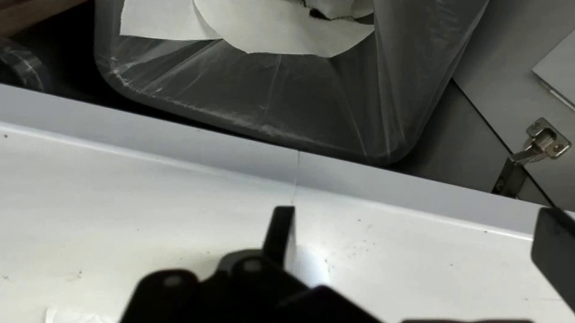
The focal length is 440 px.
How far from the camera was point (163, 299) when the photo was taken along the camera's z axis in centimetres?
10.2

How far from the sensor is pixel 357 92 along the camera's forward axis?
24.16 inches

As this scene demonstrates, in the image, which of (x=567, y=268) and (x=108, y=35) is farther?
(x=108, y=35)

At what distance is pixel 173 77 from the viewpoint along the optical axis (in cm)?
55.1

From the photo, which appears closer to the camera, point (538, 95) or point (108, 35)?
point (538, 95)

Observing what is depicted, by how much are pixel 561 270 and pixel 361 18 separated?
0.633m

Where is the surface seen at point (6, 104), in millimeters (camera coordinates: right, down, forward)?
(-131, -26, 224)

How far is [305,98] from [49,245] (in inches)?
15.31

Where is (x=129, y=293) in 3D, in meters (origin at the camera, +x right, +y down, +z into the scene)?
(-0.089, 0.076, 0.261)

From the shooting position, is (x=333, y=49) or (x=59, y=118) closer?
(x=59, y=118)

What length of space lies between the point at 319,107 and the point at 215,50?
5.95 inches

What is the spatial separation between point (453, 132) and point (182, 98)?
12.91 inches

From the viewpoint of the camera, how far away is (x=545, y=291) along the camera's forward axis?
251mm

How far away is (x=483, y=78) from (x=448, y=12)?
9.1cm

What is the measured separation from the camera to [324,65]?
2.070ft

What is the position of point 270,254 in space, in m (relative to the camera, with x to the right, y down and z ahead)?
(-0.004, 0.026, 0.124)

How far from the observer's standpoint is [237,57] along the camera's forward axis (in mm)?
589

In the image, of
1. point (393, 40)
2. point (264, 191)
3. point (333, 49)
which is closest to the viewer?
point (264, 191)

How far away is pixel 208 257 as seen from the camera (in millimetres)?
246

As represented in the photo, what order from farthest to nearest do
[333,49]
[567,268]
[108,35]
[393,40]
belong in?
[333,49]
[393,40]
[108,35]
[567,268]

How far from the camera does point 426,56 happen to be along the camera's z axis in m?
0.507

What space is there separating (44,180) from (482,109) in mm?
433

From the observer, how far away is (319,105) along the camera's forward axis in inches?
22.95
